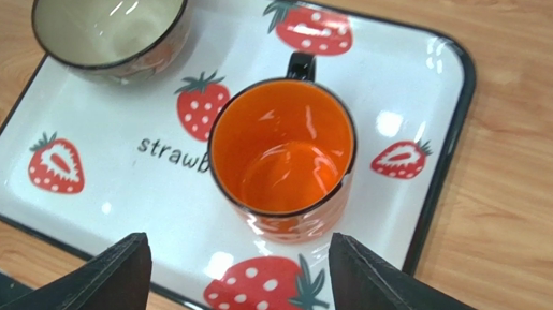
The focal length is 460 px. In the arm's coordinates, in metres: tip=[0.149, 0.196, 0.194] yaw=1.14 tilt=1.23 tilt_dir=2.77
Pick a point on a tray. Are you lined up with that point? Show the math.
Tray: at (114, 134)
Going straight down, the gripper lands at: (288, 308)
Offset right in the image ≈ -0.143 m
Offset up in the image ≈ 0.148 m
Image right, in the arm's axes = (cos(yaw), sin(yaw)) = (cos(1.14), sin(1.14)) = (0.418, 0.909)
Image up, in the arm's axes = (-sin(yaw), cos(yaw)) = (-0.909, 0.418)
Move = offset right × image right + offset up × image up = -0.143 × (0.418, 0.909) + 0.148 × (-0.909, 0.418) = (-0.194, -0.068) m
Goal = tip + move = (0.149, 0.196) + (-0.194, -0.068) = (-0.045, 0.128) m
Distance to move = √((-0.194)² + (-0.068)²) = 0.206 m
Lined up (within 0.02 m)? 0.206 ≥ 0.02, so no
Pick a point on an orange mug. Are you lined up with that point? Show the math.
Orange mug: at (282, 139)
Going straight down, the gripper lands at: (288, 308)
Offset right in the image ≈ 0.002 m
Offset up in the image ≈ 0.121 m
Image right, in the arm's axes = (cos(yaw), sin(yaw)) = (cos(1.14), sin(1.14)) = (0.418, 0.909)
Image up, in the arm's axes = (-sin(yaw), cos(yaw)) = (-0.909, 0.418)
Move = offset right × image right + offset up × image up = 0.002 × (0.418, 0.909) + 0.121 × (-0.909, 0.418) = (-0.109, 0.052) m
Goal = tip + move = (0.149, 0.196) + (-0.109, 0.052) = (0.040, 0.248) m
Distance to move = √((-0.109)² + 0.052²) = 0.121 m
Lined up (within 0.02 m)? 0.121 ≥ 0.02, so no
